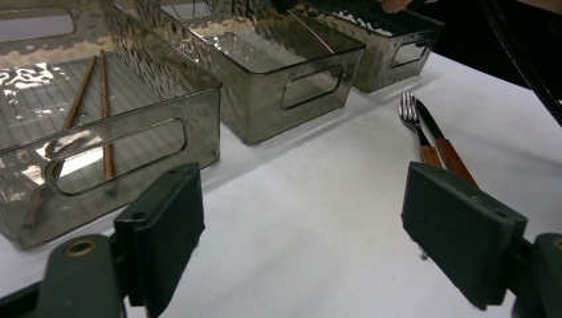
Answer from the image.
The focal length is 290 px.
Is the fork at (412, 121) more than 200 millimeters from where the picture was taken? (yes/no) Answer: Yes.
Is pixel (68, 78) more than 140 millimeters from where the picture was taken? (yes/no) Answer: Yes.
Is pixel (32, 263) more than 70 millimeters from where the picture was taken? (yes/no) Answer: Yes.
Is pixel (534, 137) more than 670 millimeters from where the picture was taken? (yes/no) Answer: No.
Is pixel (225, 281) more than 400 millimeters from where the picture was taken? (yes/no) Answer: No.
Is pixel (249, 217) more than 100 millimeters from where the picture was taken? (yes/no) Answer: Yes.
